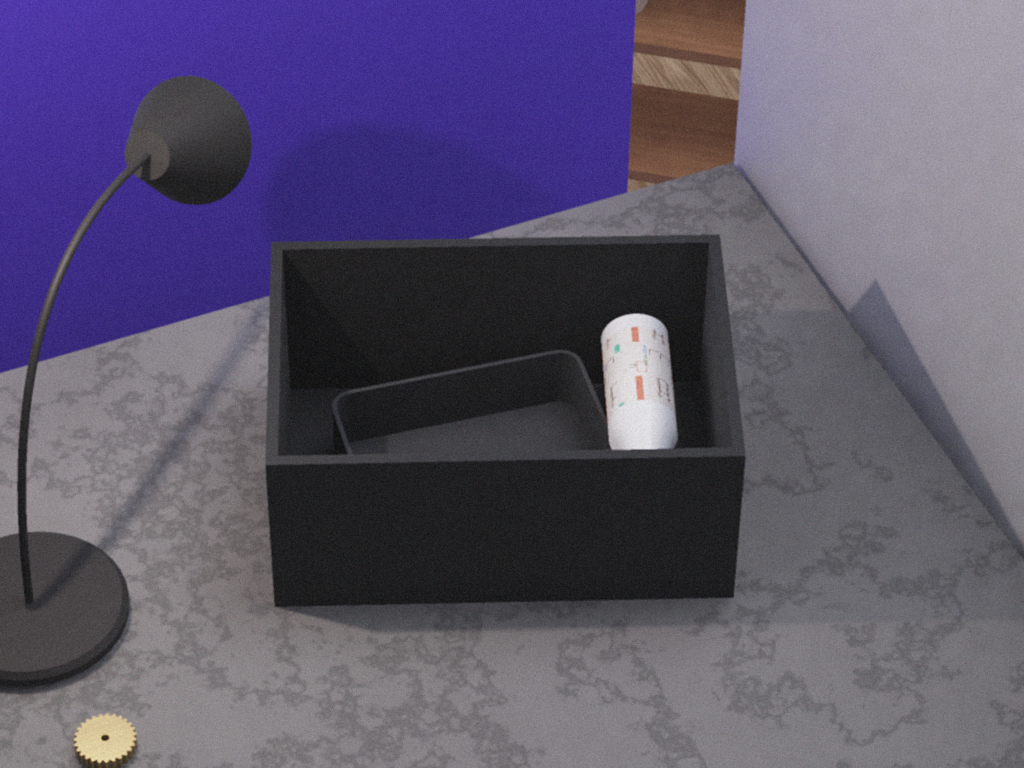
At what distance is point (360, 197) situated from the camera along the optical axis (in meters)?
3.278

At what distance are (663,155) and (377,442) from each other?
3.803 ft

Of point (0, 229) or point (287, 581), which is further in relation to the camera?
point (0, 229)

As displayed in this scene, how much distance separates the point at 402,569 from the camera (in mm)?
2677

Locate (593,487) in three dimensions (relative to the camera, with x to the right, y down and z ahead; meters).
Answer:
(0.065, 0.083, 2.616)

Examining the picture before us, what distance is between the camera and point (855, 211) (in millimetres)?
2889

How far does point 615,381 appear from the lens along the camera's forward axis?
9.015 feet

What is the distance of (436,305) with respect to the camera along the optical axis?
281.4cm

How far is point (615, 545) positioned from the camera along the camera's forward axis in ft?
8.745

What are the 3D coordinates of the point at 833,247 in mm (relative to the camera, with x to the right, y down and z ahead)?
(290, -123, 2958)

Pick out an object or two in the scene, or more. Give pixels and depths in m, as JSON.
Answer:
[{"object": "gear", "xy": [105, 742], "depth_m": 2.588}]

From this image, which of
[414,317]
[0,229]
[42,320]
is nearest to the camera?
[42,320]

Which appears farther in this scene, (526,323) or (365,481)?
(526,323)

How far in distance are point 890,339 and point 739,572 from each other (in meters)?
0.293

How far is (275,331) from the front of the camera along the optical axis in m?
2.692

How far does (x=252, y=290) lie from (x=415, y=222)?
0.180 metres

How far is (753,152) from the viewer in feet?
10.073

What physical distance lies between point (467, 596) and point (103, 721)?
31.9 centimetres
